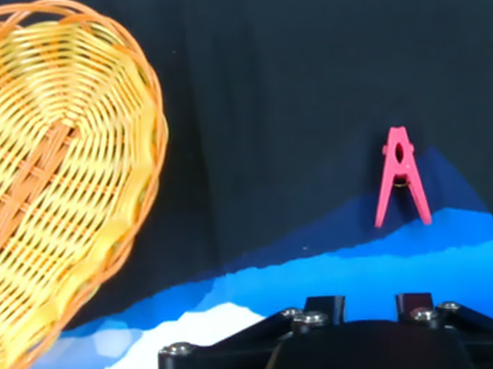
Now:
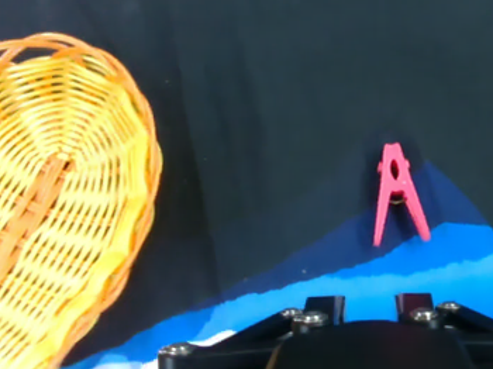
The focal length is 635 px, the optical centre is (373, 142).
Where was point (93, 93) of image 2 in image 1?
[100, 61]
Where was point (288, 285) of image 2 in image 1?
[288, 261]
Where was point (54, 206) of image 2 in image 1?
[57, 172]
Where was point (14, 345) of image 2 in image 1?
[17, 308]
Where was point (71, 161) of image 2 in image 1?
[75, 127]
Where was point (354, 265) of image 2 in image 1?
[355, 245]
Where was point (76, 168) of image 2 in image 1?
[81, 135]
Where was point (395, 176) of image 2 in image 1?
[399, 160]
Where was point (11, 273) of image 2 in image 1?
[14, 237]
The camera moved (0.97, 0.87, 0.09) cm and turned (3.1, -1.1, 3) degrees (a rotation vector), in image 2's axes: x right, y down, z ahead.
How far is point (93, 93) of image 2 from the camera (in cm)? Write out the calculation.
In image 1: (100, 61)
Lens distortion: small
With the camera's turn undone = (100, 61) rotated by (-3.1, 1.1, -3) degrees = (113, 110)
Parallax in x = 113 - 93 = 20 px
Pixels from centre = 113 - 373 = -260 px
Depth = (focal length · move right - pixels from centre · move ahead) / parallax = (635 · 0.97 - (-260) · 0.09) / 20 = (615.95 - (-23.4)) / 20 = 639.35 / 20 = 32.0 cm
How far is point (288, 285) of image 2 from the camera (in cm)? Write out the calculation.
In image 1: (288, 261)
Lens distortion: small
With the camera's turn undone = (288, 261) rotated by (-3.1, 1.1, -3) degrees = (307, 301)
Parallax in x = 307 - 288 = 19 px
Pixels from centre = 307 - 373 = -66 px
Depth = (focal length · move right - pixels from centre · move ahead) / parallax = (635 · 0.97 - (-66) · 0.09) / 19 = (615.95 - (-5.94)) / 19 = 621.89 / 19 = 32.7 cm
